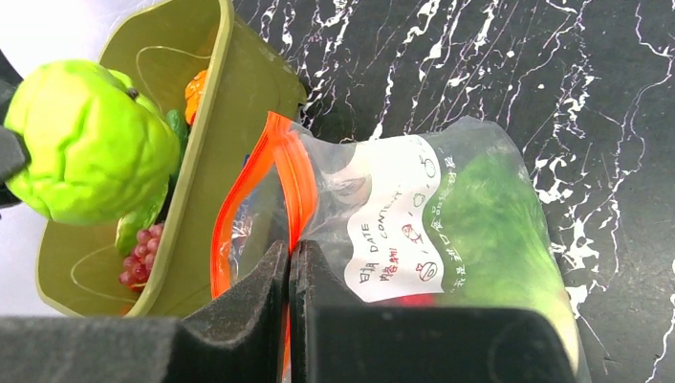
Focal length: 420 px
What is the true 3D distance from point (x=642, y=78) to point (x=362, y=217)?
31.0 cm

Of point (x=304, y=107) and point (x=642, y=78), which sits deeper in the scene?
point (x=304, y=107)

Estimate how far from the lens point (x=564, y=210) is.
34.8 cm

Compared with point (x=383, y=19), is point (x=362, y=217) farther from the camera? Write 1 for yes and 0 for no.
0

